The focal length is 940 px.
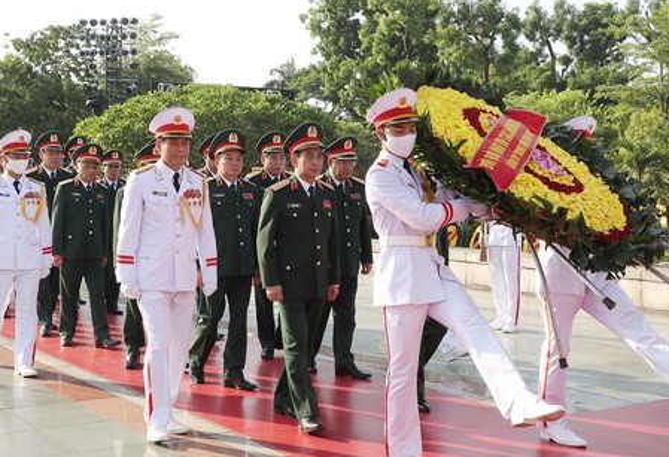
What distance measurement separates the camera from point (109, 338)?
8.98m

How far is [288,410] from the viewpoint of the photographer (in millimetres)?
6340

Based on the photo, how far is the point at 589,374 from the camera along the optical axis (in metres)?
7.91

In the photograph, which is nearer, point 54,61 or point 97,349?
point 97,349

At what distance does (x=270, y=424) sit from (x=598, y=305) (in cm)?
217

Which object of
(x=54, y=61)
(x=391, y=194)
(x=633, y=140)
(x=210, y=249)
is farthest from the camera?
(x=54, y=61)

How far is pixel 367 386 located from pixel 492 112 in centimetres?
293

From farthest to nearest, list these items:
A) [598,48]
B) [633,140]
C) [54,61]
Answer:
[598,48]
[54,61]
[633,140]

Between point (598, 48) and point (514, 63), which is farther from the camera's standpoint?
point (598, 48)

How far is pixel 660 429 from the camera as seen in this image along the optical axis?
615 cm

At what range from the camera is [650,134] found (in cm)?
3417

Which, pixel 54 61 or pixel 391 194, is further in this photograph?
pixel 54 61

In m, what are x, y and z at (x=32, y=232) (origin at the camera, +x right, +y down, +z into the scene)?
(-2.48, 0.04, 7.69)

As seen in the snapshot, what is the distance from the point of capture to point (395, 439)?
503 cm

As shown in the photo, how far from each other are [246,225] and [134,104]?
19481 millimetres

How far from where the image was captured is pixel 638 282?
481 inches

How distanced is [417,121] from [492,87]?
84 cm

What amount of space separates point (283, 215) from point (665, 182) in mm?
26703

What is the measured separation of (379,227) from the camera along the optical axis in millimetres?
5028

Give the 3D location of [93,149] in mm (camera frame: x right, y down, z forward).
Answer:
(-2399, -784, 9291)

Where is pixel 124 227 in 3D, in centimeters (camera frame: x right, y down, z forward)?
(-130, -1, 581)

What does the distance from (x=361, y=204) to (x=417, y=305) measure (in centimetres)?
306

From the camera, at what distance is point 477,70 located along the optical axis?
1724 inches
